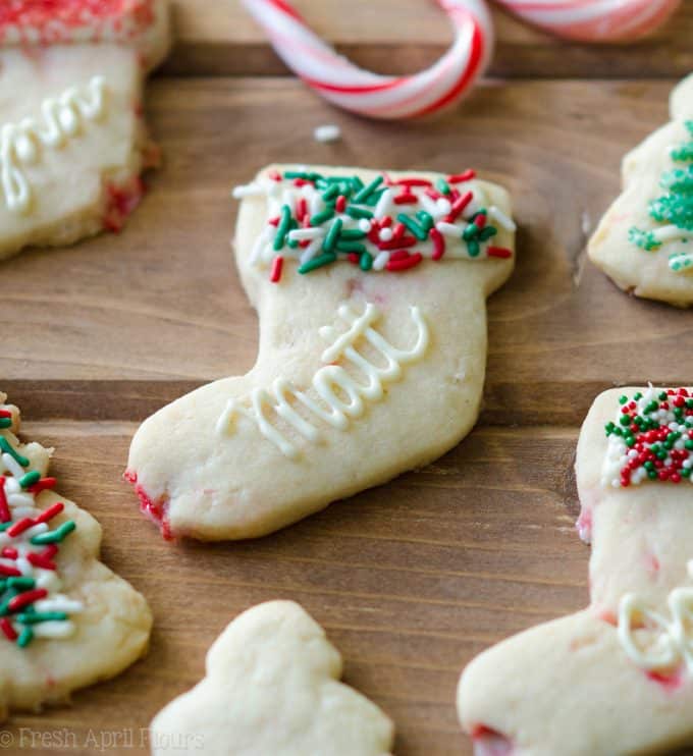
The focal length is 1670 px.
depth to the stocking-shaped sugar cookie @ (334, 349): 29.5 cm
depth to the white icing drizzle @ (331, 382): 29.2 cm
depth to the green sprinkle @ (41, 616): 26.8 cm
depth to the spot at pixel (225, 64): 35.2 cm
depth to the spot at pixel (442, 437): 29.0 cm
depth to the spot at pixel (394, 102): 33.2 cm
